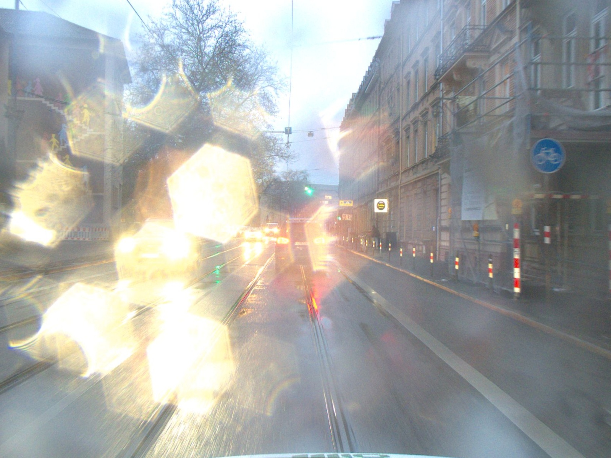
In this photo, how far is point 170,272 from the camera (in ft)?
63.4

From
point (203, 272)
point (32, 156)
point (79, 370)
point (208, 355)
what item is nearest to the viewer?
point (79, 370)

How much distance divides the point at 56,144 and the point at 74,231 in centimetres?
685

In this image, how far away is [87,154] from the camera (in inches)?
1758

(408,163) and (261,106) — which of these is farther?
(408,163)

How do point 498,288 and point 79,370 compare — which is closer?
point 79,370

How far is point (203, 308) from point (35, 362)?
4704 millimetres

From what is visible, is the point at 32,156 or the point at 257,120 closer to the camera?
the point at 257,120

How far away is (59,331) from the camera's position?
28.3ft

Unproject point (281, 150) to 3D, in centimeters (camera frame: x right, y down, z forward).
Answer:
(-111, -343, 2817)

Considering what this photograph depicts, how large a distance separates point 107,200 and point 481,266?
3666 centimetres

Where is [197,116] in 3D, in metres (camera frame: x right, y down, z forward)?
(-7.13, -7.06, 40.69)

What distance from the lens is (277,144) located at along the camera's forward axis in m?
28.2

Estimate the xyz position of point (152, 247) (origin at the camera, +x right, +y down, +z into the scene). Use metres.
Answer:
(-4.80, 0.54, 19.34)

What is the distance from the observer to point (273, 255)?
20848mm

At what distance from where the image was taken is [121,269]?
1910 cm

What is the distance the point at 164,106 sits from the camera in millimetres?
38666

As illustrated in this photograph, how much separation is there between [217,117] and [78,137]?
10939mm

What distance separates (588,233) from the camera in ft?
49.5

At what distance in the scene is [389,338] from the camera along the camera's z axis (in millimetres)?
8453

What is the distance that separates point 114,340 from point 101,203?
39.1 metres

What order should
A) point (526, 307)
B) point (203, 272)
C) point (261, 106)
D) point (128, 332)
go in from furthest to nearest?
point (261, 106)
point (203, 272)
point (526, 307)
point (128, 332)

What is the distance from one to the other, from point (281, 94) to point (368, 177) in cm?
3442
